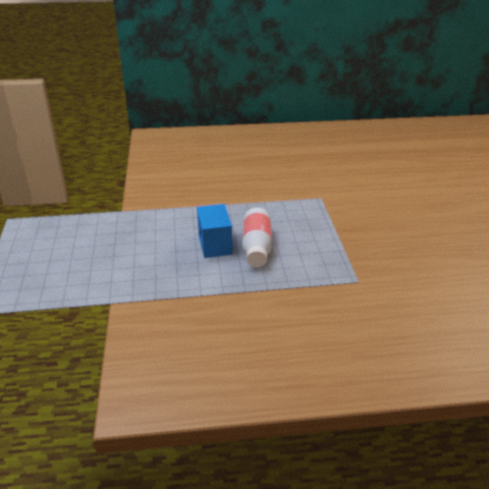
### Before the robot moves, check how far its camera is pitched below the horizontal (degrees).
35

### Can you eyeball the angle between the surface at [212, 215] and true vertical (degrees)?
90

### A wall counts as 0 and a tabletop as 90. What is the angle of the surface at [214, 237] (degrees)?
0

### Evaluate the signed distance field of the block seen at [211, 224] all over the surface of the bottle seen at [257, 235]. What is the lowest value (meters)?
0.015

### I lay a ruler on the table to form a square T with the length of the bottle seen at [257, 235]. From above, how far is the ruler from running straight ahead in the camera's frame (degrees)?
88

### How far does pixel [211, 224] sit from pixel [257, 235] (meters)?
0.072

